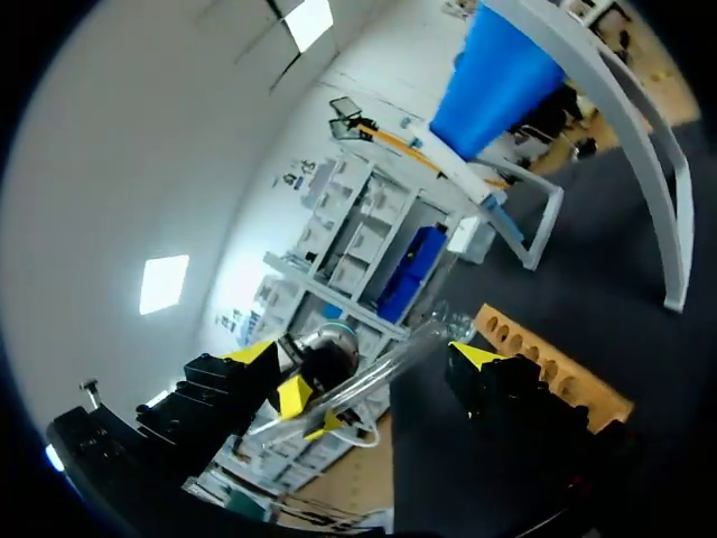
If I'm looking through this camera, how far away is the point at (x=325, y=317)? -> The camera is 81.1in from the point at (x=325, y=317).
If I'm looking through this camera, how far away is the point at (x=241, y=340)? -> The camera is 105.2in from the point at (x=241, y=340).
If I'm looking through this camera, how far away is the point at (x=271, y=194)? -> The camera is 96.7in from the point at (x=271, y=194).
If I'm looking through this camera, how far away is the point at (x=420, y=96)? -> The camera is 87.6in from the point at (x=420, y=96).
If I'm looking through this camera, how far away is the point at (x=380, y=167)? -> The camera is 85.4in from the point at (x=380, y=167).
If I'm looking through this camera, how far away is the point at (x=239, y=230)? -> The camera is 99.7in from the point at (x=239, y=230).
